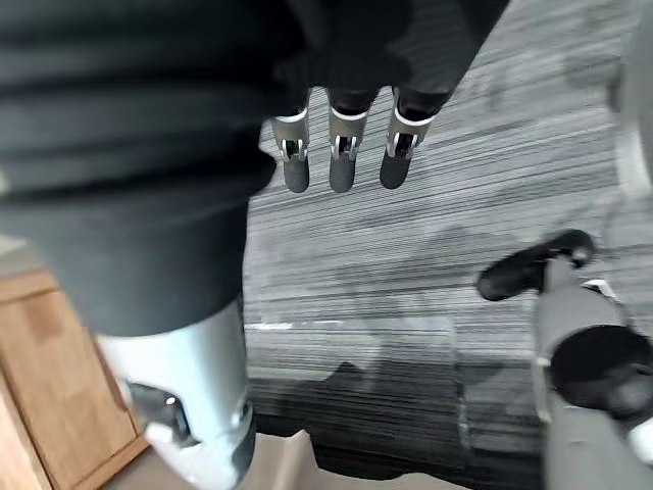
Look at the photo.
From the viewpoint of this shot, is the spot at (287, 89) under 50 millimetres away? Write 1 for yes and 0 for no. 0
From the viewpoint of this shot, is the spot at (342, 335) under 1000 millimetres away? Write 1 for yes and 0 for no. 1
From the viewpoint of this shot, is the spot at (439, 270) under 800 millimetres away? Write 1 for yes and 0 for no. 1
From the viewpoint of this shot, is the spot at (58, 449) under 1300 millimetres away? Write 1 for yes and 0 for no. 1
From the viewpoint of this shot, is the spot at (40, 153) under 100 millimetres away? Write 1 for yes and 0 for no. 1
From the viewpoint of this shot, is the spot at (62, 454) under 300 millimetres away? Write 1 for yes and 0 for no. 0
